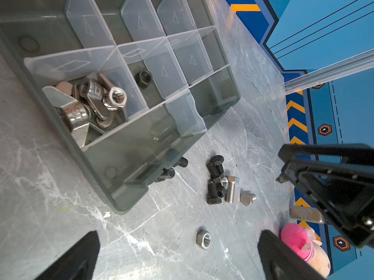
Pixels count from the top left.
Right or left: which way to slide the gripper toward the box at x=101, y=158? left
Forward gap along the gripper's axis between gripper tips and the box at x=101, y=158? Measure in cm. roughly 10.3 centimetres
